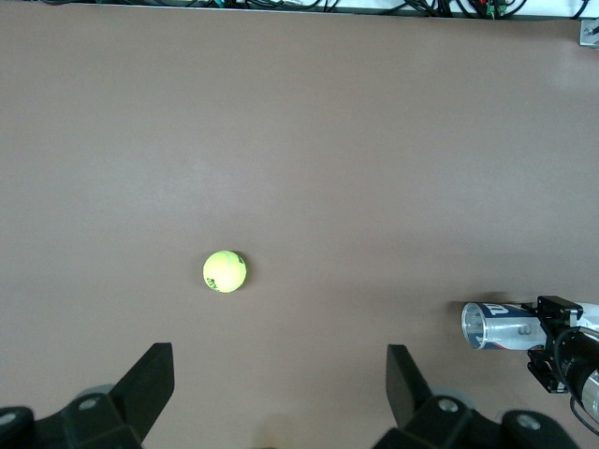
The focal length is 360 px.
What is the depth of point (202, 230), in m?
0.63
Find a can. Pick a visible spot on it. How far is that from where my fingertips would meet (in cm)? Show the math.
Where the fingertips would meet: pixel (279, 365), depth ≈ 16.4 cm
Can: pixel (491, 326), depth ≈ 52.6 cm
Forward = object depth - fingertip depth = 52.6 - 16.4 = 36.2 cm
Right of the fingertips ≈ 28.7 cm
Down from the fingertips ≈ 8.2 cm
Total distance = sqrt(forward^2 + right^2 + down^2) = sqrt(36.2^2 + 28.7^2 + 8.2^2) = 46.9 cm
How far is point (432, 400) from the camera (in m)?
0.11
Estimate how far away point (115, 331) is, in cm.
63.4
